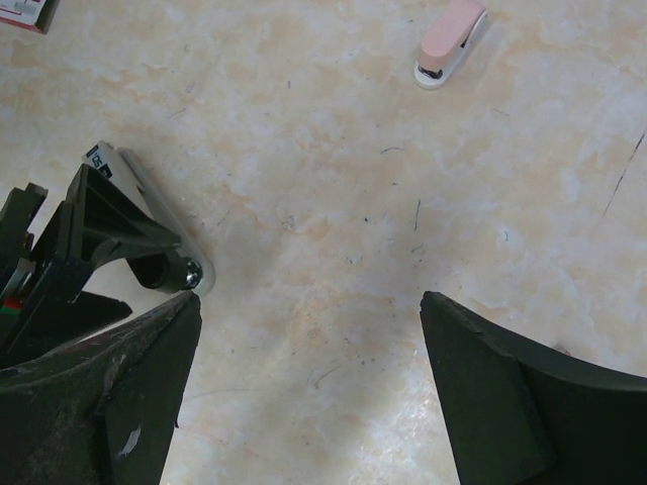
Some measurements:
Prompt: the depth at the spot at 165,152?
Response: 34.8 cm

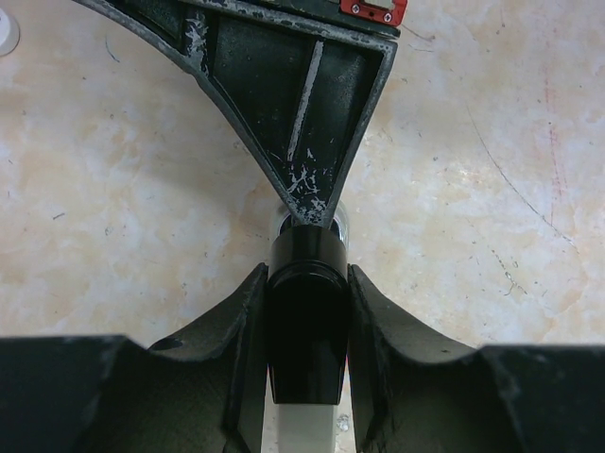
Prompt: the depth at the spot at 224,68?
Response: 11.9 cm

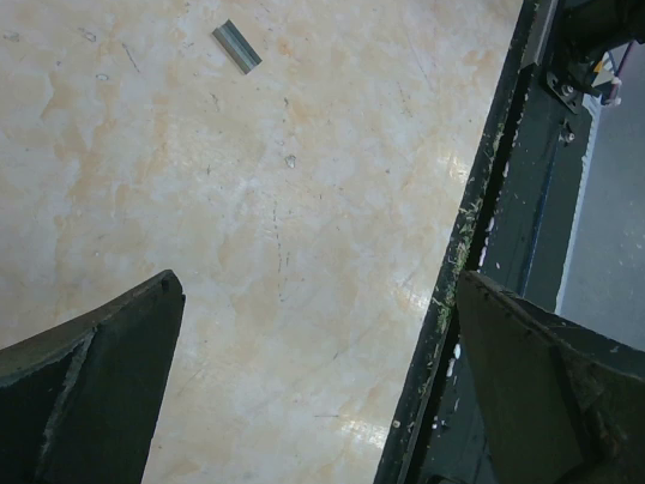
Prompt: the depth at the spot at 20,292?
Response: 23.7 cm

